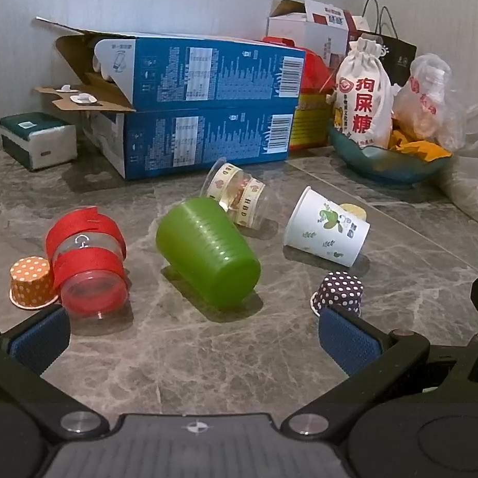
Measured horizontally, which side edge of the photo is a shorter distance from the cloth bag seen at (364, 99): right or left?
Right
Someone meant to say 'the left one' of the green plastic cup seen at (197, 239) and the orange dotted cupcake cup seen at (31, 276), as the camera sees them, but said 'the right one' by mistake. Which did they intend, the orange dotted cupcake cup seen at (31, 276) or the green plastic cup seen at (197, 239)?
The orange dotted cupcake cup
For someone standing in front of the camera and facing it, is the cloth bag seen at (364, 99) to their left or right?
Left
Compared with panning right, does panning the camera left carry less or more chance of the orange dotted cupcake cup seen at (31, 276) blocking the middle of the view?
More
